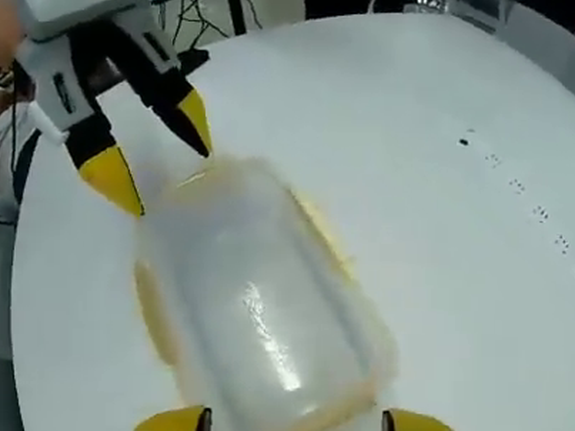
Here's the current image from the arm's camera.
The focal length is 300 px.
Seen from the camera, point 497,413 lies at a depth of 0.151 m.
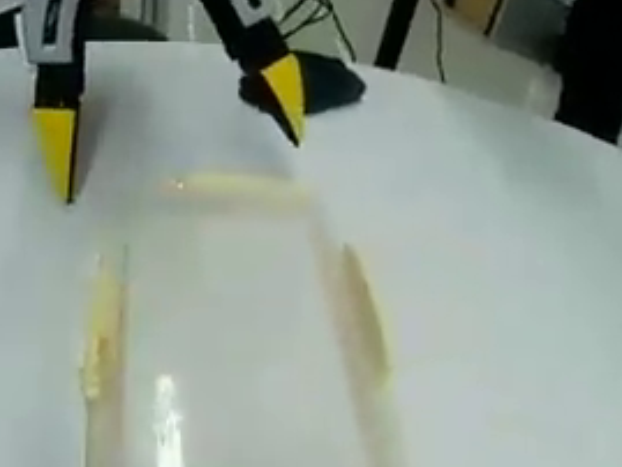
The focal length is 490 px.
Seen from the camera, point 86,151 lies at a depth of 0.264 m.
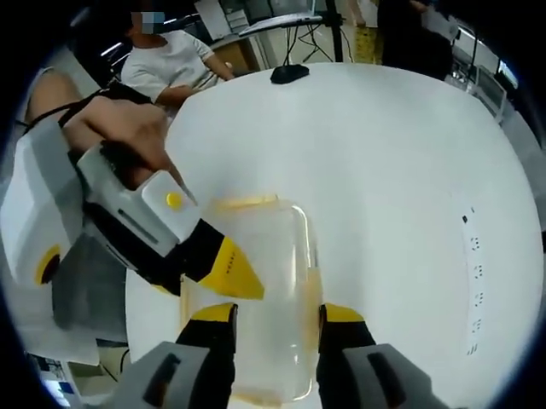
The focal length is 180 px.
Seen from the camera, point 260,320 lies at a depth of 0.183 m.
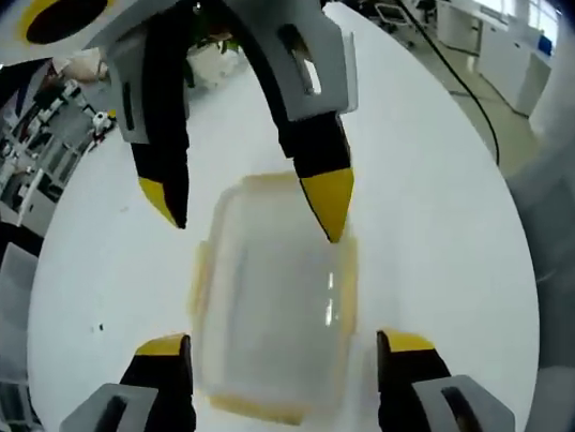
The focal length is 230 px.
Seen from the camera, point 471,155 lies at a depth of 0.230 m.
